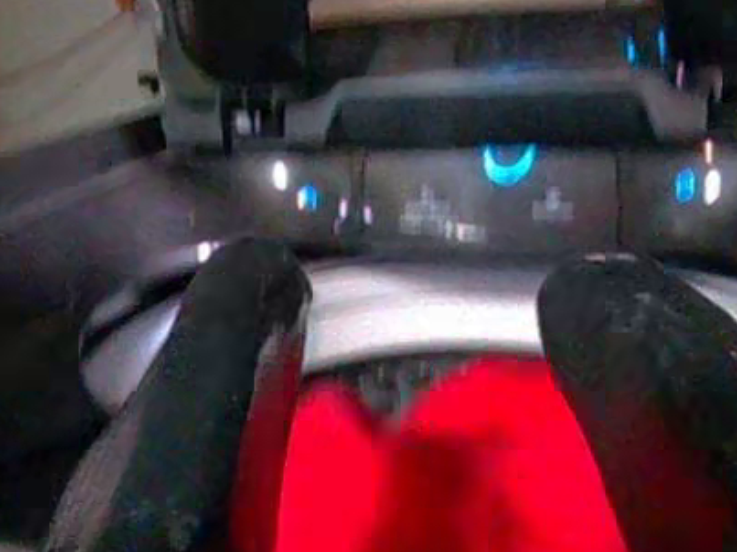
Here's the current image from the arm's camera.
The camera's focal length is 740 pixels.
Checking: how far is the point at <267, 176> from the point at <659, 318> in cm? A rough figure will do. 47 cm
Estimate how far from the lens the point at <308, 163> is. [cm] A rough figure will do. 52 cm
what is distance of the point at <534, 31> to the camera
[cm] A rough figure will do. 48 cm
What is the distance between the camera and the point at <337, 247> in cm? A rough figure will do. 53 cm
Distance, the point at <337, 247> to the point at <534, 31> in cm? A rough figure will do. 20 cm
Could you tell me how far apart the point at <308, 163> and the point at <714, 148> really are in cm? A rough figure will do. 26 cm
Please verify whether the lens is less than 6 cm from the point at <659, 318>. Nope
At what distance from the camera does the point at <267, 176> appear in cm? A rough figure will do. 53 cm
